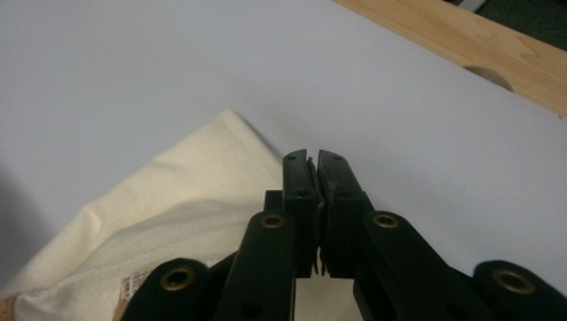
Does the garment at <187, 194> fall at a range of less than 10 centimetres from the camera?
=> No
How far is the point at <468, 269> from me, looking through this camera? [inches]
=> 5.7 inches
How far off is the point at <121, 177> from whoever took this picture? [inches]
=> 6.7 inches
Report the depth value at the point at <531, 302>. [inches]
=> 2.1 inches
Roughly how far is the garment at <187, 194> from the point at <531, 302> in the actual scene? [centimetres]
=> 15.0 centimetres
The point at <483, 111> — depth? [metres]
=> 0.193 metres
